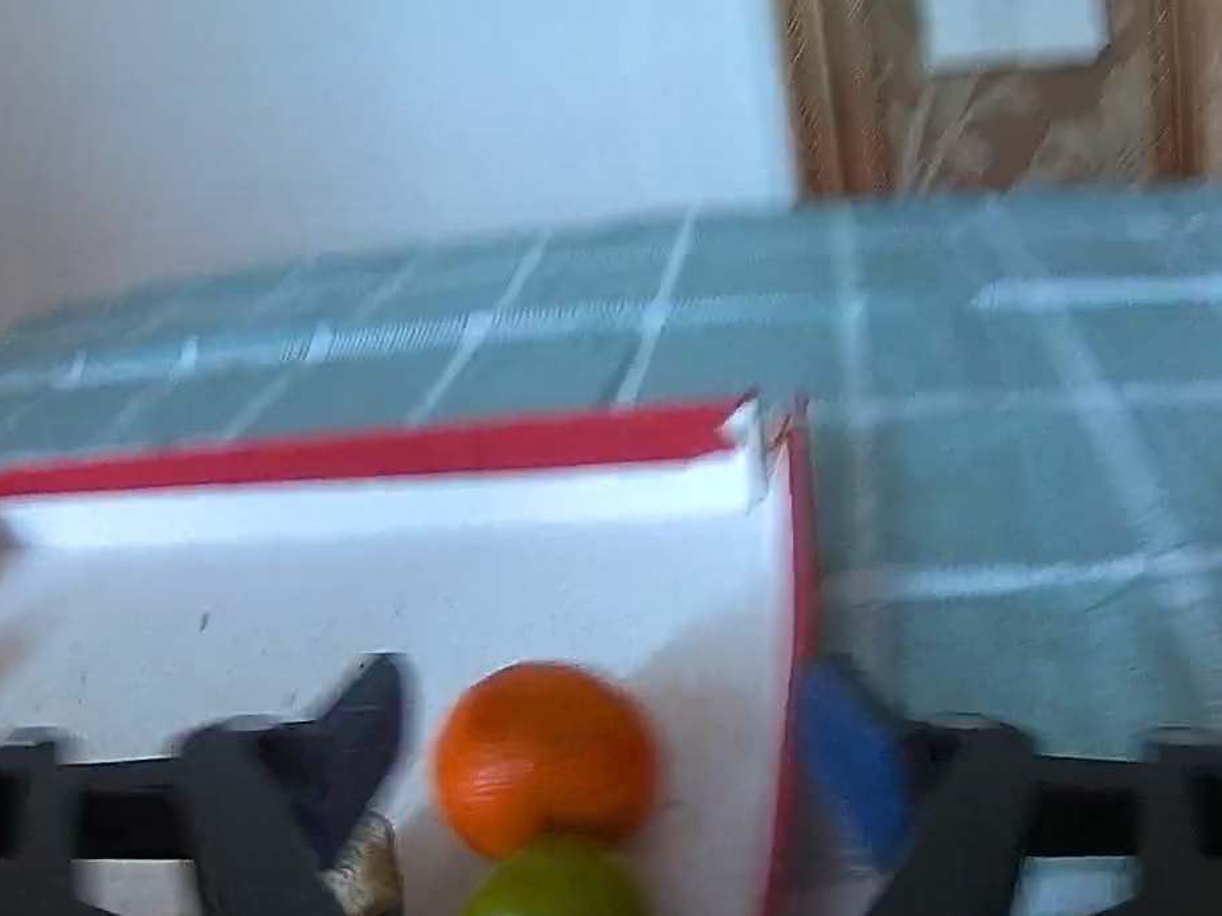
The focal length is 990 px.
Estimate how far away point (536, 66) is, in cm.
82.4
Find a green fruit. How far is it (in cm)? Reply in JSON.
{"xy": [563, 896], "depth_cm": 15.3}
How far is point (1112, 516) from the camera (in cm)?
26.7
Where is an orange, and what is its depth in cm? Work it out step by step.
Location: (540, 747)
Edge pixels: (434, 768), (654, 743)
Apparent size = sqrt((654 - 434)^2 + (768 - 743)^2) = 221 px
Physical size: about 4.3 cm
Depth = focal length * physical size / apparent size = 990 * 4.3 / 221 = 19.3 cm
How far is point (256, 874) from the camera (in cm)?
6.6
